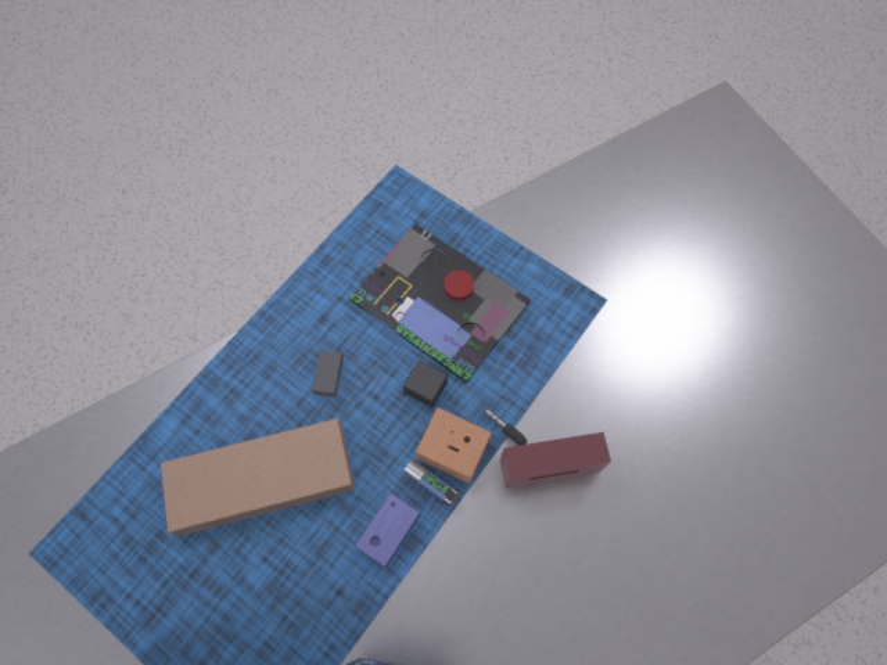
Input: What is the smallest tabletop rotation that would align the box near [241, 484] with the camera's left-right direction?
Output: About 15 deg
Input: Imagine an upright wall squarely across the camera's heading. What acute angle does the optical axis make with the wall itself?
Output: About 23 deg
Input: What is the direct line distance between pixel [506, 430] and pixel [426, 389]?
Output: About 4 inches
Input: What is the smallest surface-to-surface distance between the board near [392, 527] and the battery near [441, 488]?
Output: About 1 inch
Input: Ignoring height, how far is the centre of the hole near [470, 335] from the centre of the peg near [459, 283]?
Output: About 3 inches
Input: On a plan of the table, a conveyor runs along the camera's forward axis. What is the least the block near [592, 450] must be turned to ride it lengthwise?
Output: About 81 deg
